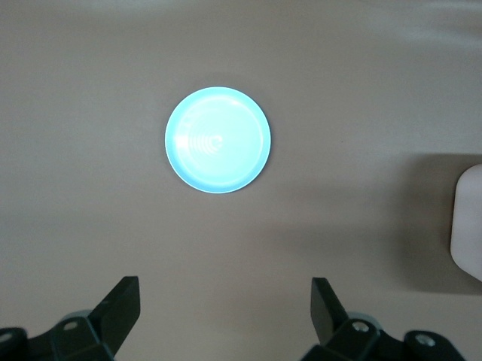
Looking down the gripper's axis, the fingertips are behind the light blue plate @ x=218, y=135 by 36.8 centimeters.
The horizontal and vertical correction to target the light blue plate is 3.4 centimeters to the left and 11.6 centimeters up.
